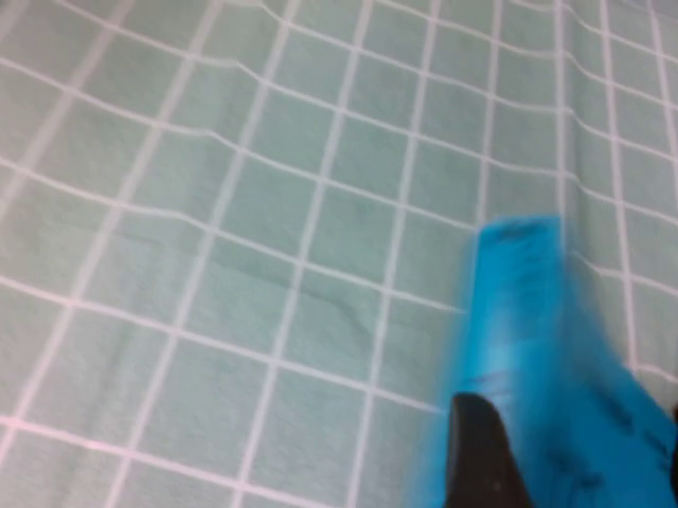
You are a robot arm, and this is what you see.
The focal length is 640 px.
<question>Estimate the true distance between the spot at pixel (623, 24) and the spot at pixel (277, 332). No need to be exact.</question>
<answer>roughly 33cm</answer>
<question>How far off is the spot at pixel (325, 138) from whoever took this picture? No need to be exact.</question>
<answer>roughly 31cm</answer>
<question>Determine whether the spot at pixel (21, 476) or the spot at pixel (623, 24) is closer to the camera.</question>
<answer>the spot at pixel (21, 476)</answer>
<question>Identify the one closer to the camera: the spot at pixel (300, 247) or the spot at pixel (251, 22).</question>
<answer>the spot at pixel (300, 247)</answer>
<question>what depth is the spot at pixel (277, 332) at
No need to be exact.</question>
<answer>roughly 25cm</answer>
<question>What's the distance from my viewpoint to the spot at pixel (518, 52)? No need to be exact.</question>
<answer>roughly 38cm</answer>
